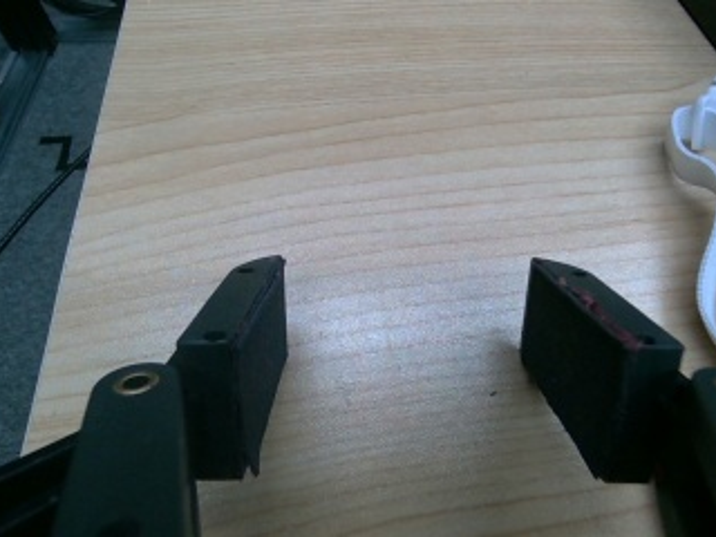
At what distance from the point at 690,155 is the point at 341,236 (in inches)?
3.75

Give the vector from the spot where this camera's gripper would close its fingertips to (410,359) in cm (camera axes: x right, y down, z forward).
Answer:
(0.2, 1.3, -0.4)

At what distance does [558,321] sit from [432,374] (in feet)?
0.113

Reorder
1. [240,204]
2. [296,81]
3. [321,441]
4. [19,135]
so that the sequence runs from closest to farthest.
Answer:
[321,441] → [240,204] → [296,81] → [19,135]

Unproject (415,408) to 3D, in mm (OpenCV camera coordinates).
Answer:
(12, 30, 104)

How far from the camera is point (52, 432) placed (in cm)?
10.1

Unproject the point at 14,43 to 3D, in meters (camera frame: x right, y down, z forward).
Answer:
(-0.772, -0.506, 1.088)

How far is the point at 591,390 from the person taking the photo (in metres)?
0.073

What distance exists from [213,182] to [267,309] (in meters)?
0.065

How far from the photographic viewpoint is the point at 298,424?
10.2 centimetres

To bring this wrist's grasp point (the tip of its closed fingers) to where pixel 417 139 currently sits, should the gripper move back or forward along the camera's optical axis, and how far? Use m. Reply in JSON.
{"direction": "forward", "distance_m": 0.028}

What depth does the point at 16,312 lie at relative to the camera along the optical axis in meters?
0.807

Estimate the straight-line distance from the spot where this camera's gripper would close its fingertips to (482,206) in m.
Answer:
0.037

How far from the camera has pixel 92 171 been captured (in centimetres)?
13.6

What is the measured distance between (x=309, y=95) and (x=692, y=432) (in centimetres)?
13.1

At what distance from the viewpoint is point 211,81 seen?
0.506 feet

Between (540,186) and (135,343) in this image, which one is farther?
(540,186)

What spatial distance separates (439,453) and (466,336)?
0.088 ft

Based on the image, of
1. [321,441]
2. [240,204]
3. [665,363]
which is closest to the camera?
[665,363]

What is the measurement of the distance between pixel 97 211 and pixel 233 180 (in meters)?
0.037

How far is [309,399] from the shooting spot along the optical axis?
0.343ft

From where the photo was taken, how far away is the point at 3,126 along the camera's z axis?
1010 millimetres

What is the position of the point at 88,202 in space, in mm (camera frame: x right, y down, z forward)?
(-73, -18, 131)

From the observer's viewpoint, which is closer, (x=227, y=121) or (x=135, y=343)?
(x=135, y=343)

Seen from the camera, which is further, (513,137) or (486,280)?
(513,137)

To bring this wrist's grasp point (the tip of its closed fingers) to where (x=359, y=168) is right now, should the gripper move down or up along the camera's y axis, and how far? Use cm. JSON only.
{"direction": "up", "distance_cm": 3.5}

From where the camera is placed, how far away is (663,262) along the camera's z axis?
4.78 inches
